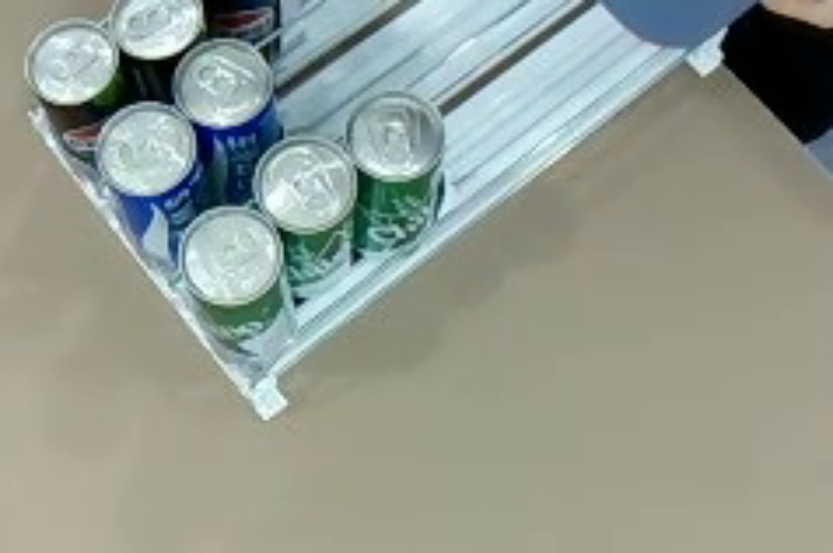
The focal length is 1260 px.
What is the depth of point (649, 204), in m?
0.772
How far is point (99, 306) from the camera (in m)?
0.757
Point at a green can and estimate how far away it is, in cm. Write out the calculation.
Position in the image: (232, 253)
Edge pixels: (183, 280), (285, 280)
Size in pixels = 285 - 183 = 102 px
Actual size ≈ 5.0 cm
Distance = focal length * actual size / size in pixels = 1260 * 5.0 / 102 = 61.8 cm
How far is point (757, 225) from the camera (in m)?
0.767
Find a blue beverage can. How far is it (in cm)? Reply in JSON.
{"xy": [145, 148], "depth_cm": 63.2}
